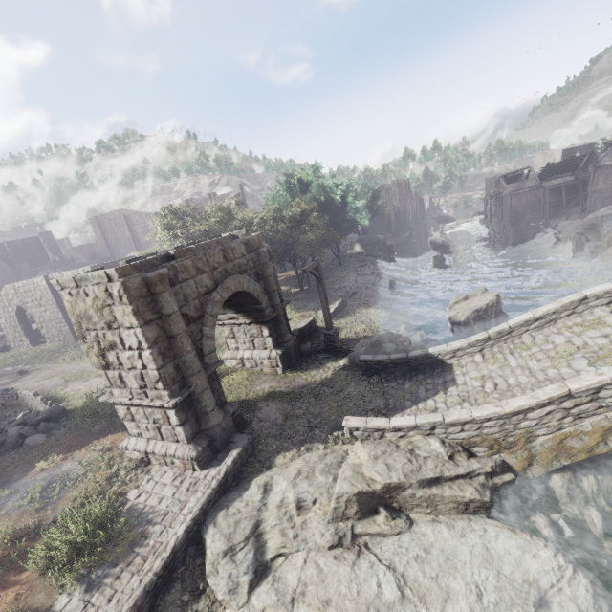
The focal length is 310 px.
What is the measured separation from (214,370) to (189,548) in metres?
4.43

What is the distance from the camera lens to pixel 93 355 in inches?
345

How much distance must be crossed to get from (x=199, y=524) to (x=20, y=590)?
3687mm

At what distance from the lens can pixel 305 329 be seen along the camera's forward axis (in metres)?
17.4

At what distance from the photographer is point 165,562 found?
6.55 meters

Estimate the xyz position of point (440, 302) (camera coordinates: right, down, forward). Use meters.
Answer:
(10.92, -0.27, 24.88)

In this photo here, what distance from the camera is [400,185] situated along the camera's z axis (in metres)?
79.2

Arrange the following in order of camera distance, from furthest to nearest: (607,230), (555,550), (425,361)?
(607,230) > (425,361) > (555,550)

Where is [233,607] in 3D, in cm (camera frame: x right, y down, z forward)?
(-143, 598, 607)

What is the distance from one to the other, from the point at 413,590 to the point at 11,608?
25.9 feet

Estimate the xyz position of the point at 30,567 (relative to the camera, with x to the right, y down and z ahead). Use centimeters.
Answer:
(-598, 567, 663)

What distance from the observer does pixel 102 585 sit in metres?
6.41

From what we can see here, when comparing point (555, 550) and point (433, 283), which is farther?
point (433, 283)

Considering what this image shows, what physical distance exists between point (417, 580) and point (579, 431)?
5016 mm

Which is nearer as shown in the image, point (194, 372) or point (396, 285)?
point (194, 372)

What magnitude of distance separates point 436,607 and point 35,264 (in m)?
69.5

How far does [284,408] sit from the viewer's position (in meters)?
11.5

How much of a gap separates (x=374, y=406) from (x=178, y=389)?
6.33 m

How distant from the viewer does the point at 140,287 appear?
7.77 meters

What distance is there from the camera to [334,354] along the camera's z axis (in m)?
15.2

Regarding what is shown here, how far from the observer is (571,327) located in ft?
31.1

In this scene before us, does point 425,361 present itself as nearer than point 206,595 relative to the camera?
No

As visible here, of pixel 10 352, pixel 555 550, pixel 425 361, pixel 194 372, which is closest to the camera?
pixel 555 550
